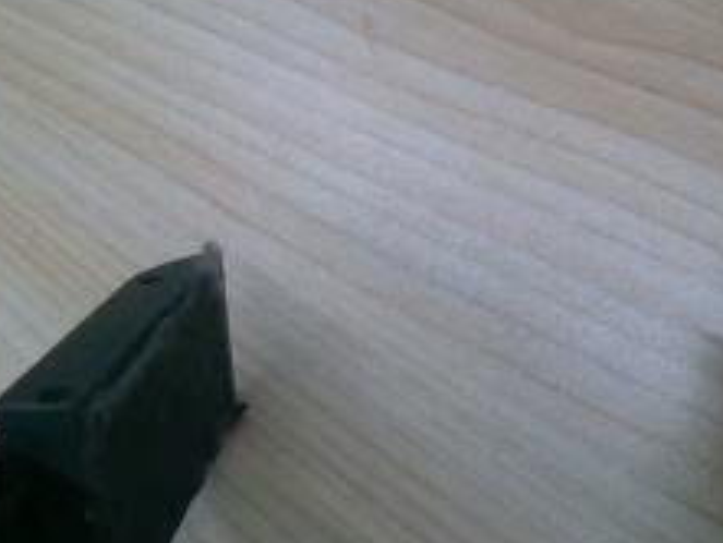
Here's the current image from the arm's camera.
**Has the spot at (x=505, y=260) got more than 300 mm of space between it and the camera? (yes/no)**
No

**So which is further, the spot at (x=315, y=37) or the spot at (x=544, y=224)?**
the spot at (x=315, y=37)

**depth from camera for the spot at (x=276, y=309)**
Maybe 149 mm.

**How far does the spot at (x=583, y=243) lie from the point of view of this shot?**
Roughly 146 mm from the viewpoint.

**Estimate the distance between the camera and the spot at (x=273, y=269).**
Close to 152 mm.

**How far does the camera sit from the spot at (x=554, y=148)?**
Approximately 155 mm.

